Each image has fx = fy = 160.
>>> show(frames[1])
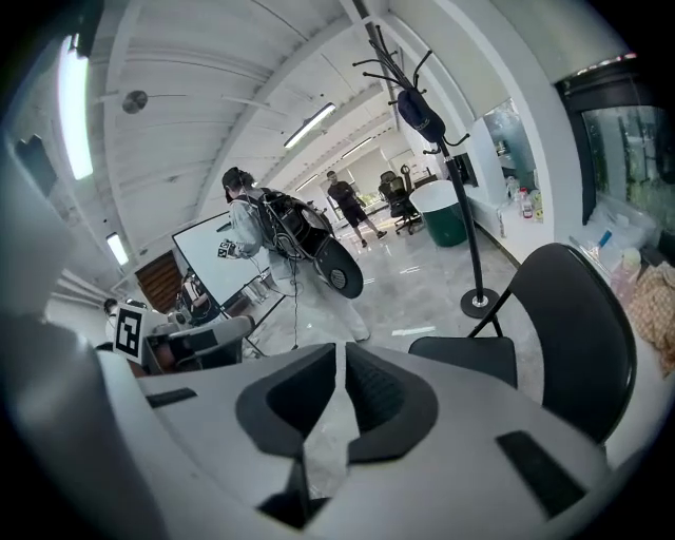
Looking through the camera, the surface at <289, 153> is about 343 cm away.
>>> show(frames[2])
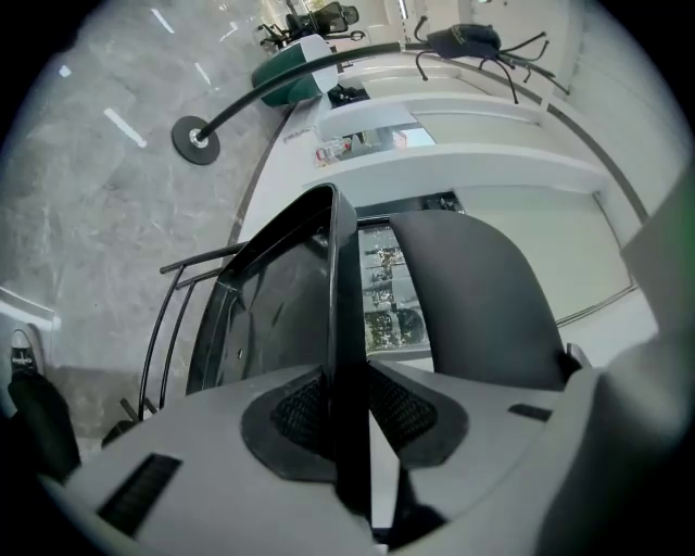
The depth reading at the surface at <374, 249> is 89 cm.
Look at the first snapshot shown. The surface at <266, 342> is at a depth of 218 cm.
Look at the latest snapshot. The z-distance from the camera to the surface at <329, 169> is 67 cm.
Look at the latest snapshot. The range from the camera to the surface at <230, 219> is 75 cm.
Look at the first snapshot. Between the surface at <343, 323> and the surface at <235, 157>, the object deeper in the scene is the surface at <235, 157>.
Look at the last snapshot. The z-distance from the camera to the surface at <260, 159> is 97 cm.
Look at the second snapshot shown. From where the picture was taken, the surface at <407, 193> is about 77 cm away.
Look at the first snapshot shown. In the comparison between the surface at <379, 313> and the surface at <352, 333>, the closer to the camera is the surface at <352, 333>.
